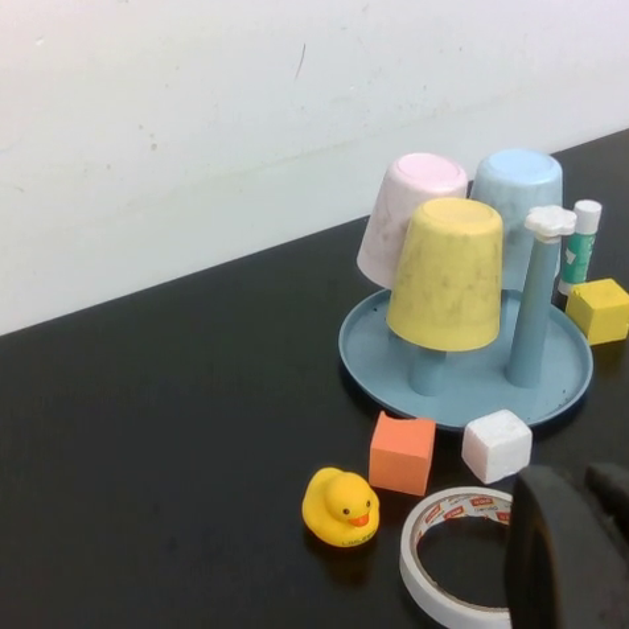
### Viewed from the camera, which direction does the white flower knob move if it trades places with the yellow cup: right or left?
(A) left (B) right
(A) left

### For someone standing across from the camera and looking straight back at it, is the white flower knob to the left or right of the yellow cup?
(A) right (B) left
(B) left

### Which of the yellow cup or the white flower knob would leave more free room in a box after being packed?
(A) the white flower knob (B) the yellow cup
(A) the white flower knob

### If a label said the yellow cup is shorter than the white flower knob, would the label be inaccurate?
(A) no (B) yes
(B) yes

